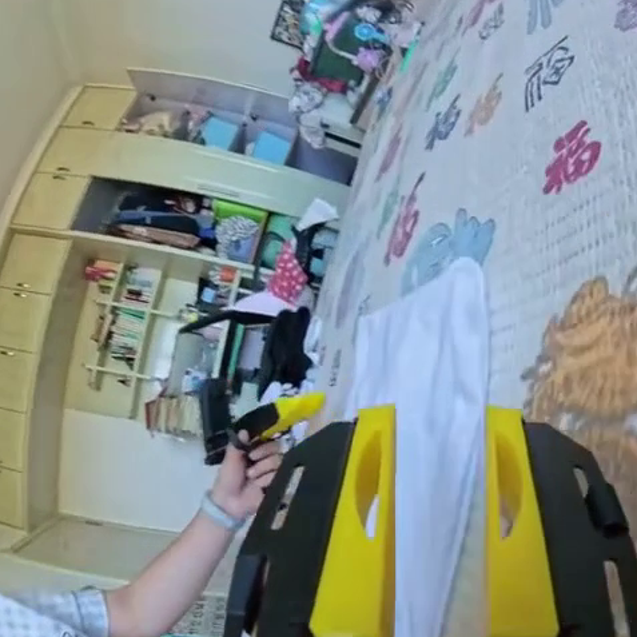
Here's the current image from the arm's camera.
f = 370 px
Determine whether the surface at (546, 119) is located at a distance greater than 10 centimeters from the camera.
yes
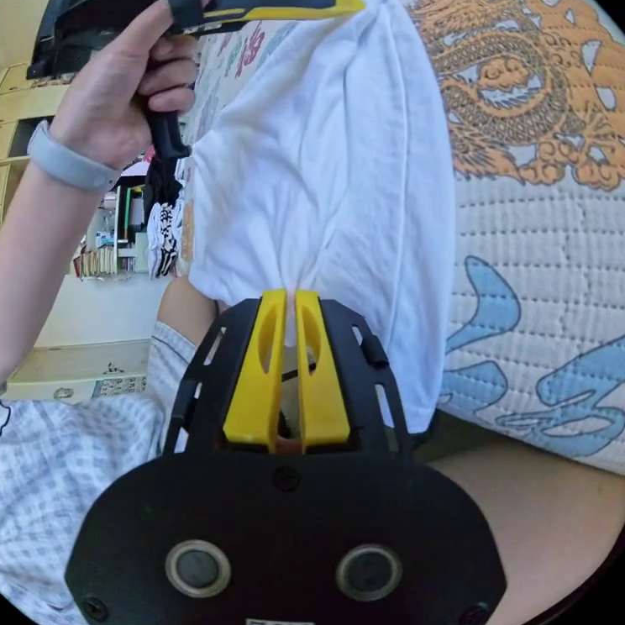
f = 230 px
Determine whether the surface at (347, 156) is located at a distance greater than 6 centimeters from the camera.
yes
